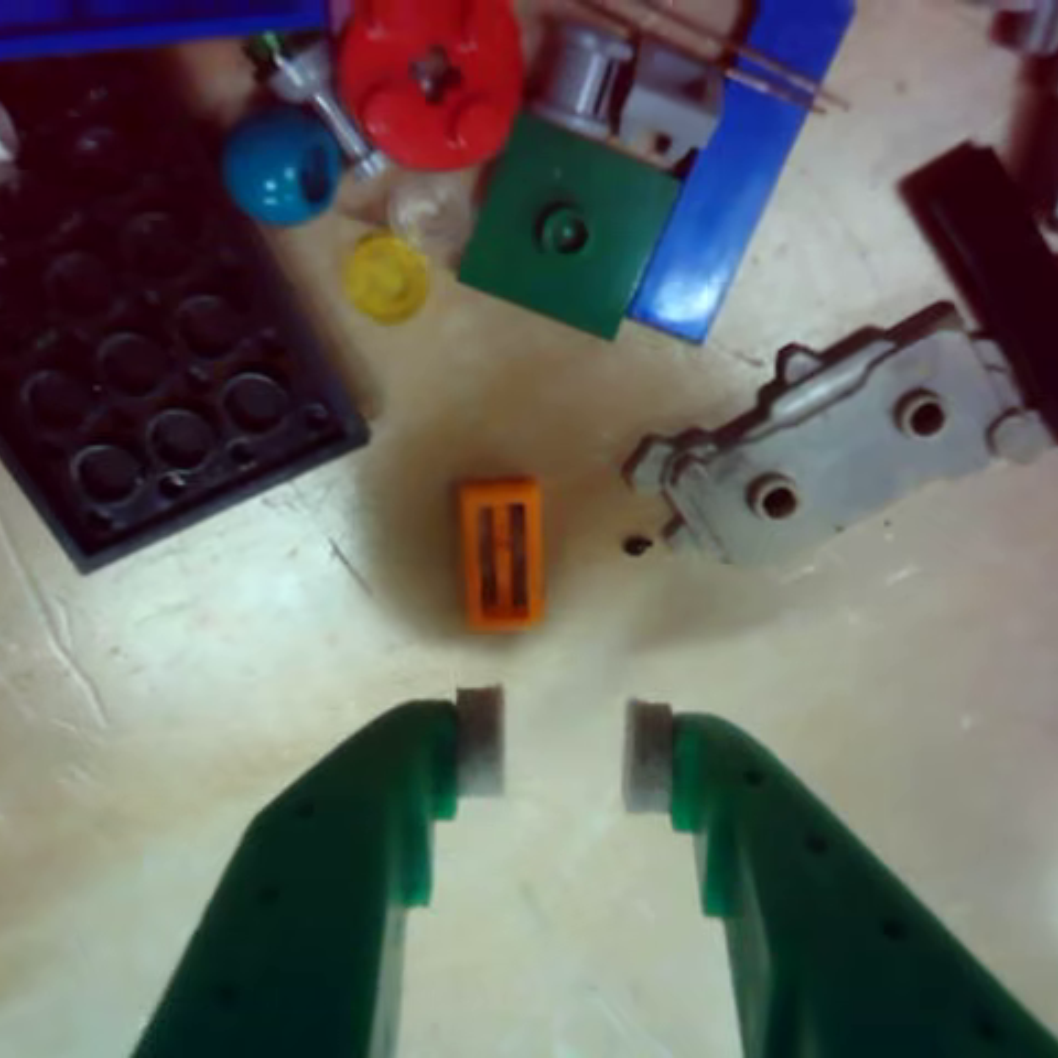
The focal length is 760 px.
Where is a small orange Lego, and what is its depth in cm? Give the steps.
Location: (499, 556)
Edge pixels: (499, 477), (505, 631)
Size in the image = √((505 − 499)² + (631 − 477)²) = 154 px
True size ≈ 2.3 cm
Depth = focal length × true size / size in the image = 760 × 2.3 / 154 = 11.4 cm
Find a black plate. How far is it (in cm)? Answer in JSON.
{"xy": [80, 331], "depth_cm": 10.4}
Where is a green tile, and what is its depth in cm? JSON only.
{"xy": [567, 225], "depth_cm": 9.8}
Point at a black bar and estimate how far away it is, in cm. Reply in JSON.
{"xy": [1019, 298], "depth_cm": 9.7}
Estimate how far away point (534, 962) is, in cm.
14.1
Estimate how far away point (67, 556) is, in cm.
11.2
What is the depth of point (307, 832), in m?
0.08
